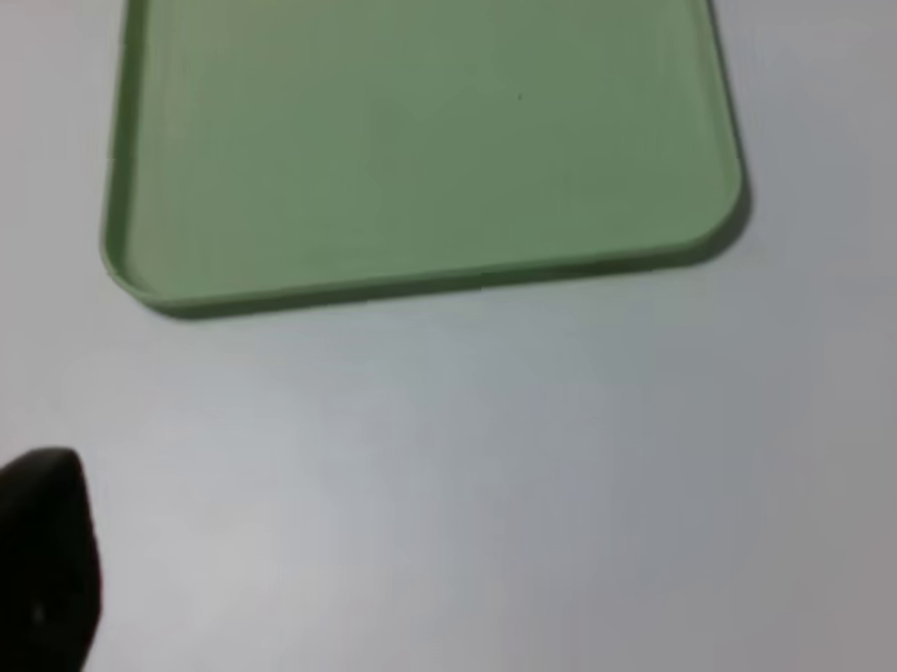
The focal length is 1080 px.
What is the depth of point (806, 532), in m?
0.385
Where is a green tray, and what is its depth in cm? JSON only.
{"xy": [145, 246], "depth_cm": 46.3}
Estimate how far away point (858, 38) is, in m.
0.482
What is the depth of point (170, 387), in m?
0.433
